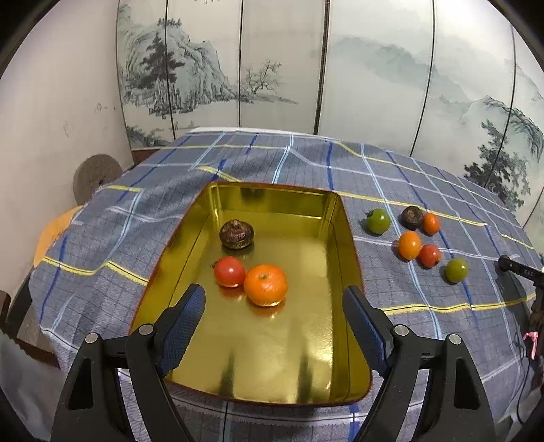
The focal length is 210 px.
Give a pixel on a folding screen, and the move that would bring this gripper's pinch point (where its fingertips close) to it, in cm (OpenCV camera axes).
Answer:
(272, 68), offset (0.0, -82.5, 67.1)

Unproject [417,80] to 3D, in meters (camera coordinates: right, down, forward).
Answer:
(0.638, -0.657, 0.572)

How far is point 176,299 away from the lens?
189 mm

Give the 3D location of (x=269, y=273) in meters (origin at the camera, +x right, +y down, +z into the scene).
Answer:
(-0.003, 0.039, 0.183)

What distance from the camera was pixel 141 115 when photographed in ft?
3.737

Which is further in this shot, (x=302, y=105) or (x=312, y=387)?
(x=302, y=105)

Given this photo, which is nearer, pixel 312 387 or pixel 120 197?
pixel 312 387

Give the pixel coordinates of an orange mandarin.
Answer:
(266, 285)

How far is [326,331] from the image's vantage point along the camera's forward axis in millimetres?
176

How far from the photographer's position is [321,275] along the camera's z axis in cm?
22.5

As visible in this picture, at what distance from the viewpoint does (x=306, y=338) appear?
0.560 ft

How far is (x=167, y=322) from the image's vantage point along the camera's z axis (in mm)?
74

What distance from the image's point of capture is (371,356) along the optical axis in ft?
0.226

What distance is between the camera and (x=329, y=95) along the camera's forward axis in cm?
75.1

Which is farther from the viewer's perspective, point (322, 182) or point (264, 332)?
point (322, 182)

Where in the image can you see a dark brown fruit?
(236,234)

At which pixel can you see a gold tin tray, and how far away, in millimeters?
(343,245), 222 millimeters

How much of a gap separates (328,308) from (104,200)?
0.432 m

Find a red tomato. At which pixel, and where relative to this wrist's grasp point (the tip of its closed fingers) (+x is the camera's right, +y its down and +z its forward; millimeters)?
(230, 271), offset (-40, 5, 62)

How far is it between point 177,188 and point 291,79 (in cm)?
83.9

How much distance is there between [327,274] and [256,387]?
0.141 m

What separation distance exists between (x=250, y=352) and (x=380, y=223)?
8.89 inches
